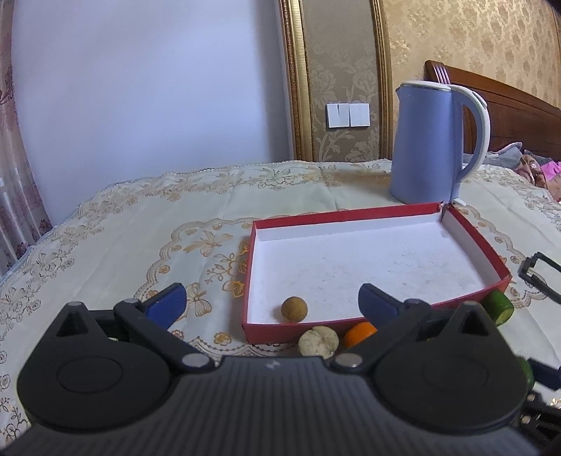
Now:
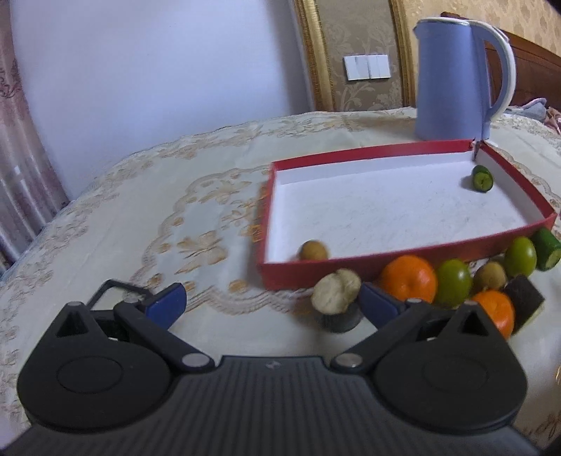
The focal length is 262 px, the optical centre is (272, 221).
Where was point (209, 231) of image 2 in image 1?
[194, 282]
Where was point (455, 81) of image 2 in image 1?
[431, 145]
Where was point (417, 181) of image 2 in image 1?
[385, 243]
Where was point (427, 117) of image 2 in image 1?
[401, 177]
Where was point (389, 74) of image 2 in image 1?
[369, 123]
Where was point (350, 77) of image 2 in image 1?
[330, 125]
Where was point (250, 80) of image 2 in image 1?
[235, 121]
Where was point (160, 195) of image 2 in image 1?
[145, 237]
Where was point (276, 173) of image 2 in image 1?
[256, 230]
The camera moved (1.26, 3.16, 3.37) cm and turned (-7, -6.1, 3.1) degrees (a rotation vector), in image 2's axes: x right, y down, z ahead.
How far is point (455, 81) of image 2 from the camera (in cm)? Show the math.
Match in image 1: (431, 145)
Lens distortion: too large to triangulate
Depth: about 29.3 cm
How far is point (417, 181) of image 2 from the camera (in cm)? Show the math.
Match in image 1: (385, 243)
Lens distortion: too large to triangulate
Depth: about 29.4 cm
